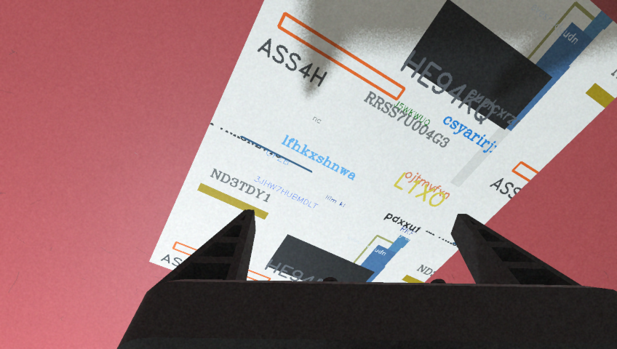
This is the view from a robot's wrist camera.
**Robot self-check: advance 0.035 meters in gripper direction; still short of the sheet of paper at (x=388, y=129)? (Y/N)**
Y.

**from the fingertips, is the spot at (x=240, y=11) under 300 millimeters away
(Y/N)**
Y.

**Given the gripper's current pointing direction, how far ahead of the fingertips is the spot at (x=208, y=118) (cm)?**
Roughly 6.5 centimeters.

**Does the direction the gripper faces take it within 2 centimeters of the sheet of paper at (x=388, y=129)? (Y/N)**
N.

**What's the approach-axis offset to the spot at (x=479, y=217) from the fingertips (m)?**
0.063 meters in the pointing direction.

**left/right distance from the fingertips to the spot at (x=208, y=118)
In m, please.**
Looks like 0.085 meters left.

